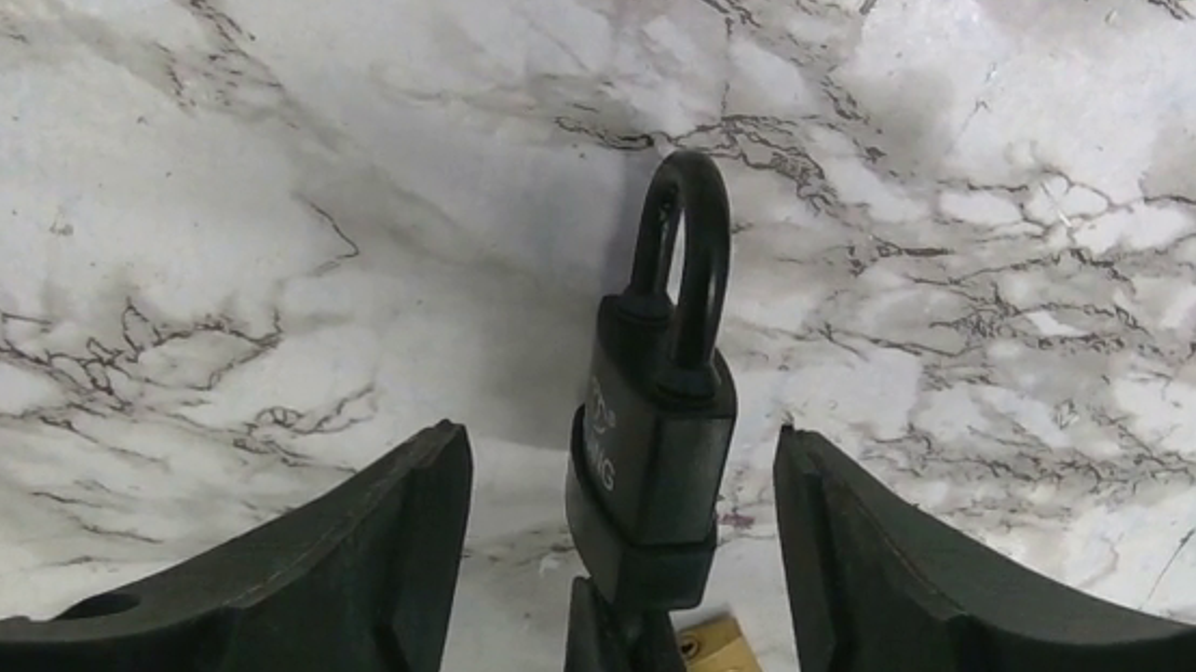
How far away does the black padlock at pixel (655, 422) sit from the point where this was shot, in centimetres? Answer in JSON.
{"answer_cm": 15.5}
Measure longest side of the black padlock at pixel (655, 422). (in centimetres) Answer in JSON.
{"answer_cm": 9.2}
